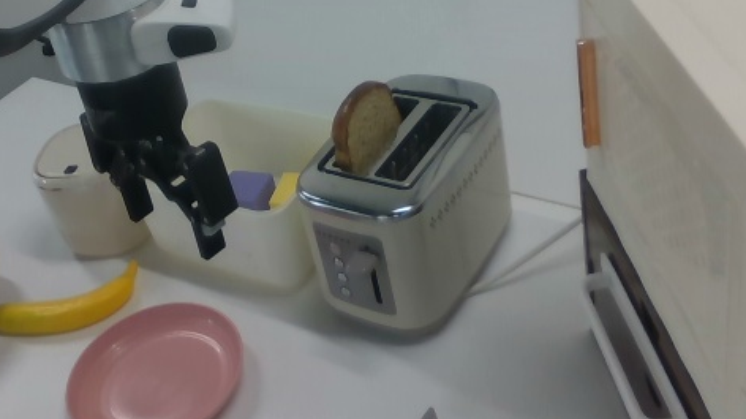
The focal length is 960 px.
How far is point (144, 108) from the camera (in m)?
0.679
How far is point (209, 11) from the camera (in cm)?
65.6
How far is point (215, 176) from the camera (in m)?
0.696
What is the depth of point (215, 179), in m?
0.695
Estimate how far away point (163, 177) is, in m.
0.715
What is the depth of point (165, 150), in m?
0.700
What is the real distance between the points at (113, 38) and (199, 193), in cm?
13.0
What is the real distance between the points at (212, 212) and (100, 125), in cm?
10.3
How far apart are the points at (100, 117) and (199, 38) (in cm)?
9.7
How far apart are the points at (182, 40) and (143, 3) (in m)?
0.036
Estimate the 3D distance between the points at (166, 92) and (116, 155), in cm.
8.5
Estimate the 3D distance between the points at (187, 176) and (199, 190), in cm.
1.4
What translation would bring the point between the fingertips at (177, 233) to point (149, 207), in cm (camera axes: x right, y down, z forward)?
-2.7, -1.8, 3.0
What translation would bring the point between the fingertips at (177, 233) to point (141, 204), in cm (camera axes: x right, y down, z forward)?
-3.3, -2.1, 2.3
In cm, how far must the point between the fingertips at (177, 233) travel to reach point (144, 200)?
4.6
